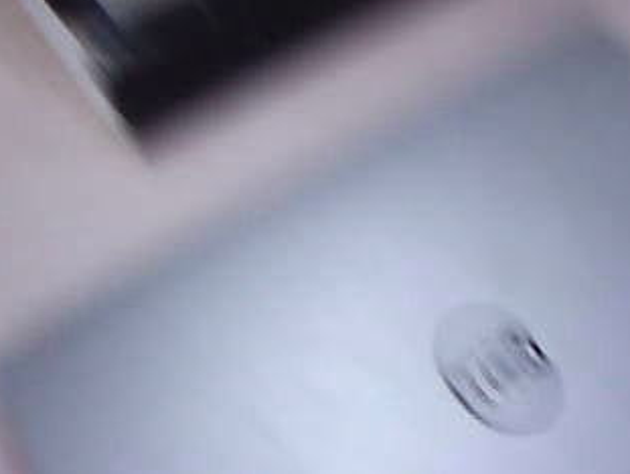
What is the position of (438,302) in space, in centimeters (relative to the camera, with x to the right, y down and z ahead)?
(4.7, 2.5, 35.4)

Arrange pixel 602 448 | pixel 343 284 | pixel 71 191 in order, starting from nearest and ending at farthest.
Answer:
1. pixel 602 448
2. pixel 343 284
3. pixel 71 191

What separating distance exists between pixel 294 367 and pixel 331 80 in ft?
0.493

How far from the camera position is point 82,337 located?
35.3cm

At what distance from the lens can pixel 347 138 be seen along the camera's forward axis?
40.4 cm

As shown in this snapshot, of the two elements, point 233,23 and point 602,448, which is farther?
point 233,23

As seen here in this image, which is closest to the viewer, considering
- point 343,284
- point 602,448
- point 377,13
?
point 602,448

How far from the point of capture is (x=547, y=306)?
35.3 centimetres

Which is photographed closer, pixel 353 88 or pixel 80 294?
pixel 80 294

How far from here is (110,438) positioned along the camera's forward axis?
33.1cm

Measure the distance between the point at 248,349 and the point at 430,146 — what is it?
11.8cm

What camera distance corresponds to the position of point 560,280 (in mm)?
358

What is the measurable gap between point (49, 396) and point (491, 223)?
18.3cm

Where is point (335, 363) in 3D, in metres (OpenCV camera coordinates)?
(0.007, 0.047, 0.342)

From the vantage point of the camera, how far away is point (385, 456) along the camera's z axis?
32.6cm

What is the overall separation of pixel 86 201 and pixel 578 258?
0.207 m

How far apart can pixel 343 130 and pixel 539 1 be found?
0.127m

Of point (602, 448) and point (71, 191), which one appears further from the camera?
point (71, 191)

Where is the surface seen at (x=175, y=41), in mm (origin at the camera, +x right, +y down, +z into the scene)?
(-62, -86, 402)

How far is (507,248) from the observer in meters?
0.366

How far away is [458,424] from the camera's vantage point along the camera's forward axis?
331 mm

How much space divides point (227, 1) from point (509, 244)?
16.4 cm

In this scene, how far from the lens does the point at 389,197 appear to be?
0.377 meters
